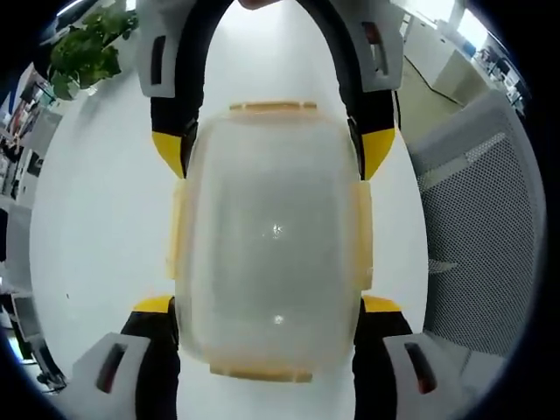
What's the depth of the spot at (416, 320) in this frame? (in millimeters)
Around 136 mm

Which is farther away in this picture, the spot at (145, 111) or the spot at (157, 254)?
The spot at (145, 111)

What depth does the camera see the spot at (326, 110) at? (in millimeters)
Around 195 mm

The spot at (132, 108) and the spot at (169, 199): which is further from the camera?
The spot at (132, 108)

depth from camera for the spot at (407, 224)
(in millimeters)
Around 161 mm

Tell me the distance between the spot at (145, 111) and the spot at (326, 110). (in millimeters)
Around 289 mm

